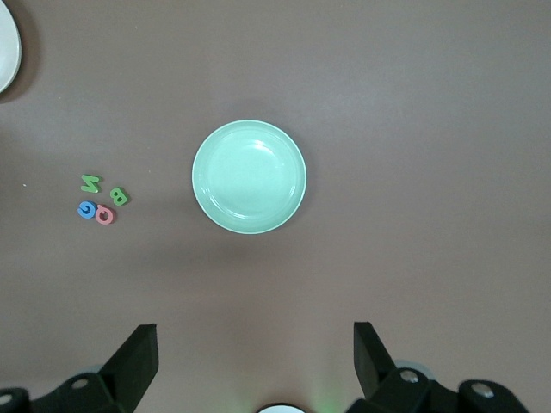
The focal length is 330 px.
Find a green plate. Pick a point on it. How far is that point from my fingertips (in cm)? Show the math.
Where the fingertips would meet: pixel (255, 329), depth ≈ 16.4 cm
Green plate: pixel (250, 168), depth ≈ 59.5 cm
Ahead = object depth - fingertip depth = 59.5 - 16.4 = 43.1 cm
Right of the fingertips ≈ -3.8 cm
Down from the fingertips ≈ -13.0 cm
Distance = √(ahead² + right² + down²) = √(43.1² + (-3.8)² + (-13.0)²) = 45.2 cm
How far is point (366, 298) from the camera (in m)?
0.640
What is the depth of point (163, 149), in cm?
59.4
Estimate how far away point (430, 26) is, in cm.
54.6
